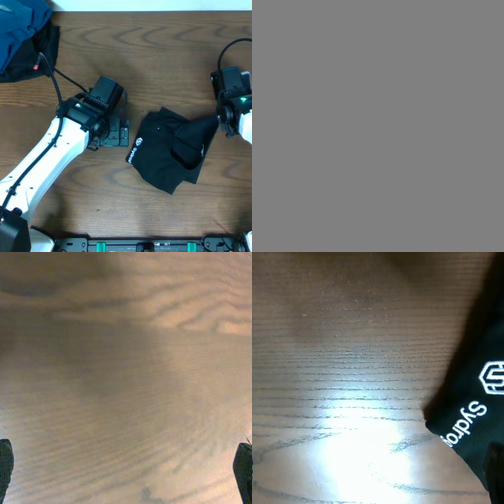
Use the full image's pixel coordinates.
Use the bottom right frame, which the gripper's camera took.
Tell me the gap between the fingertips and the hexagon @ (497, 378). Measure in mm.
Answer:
It measures 111 millimetres.
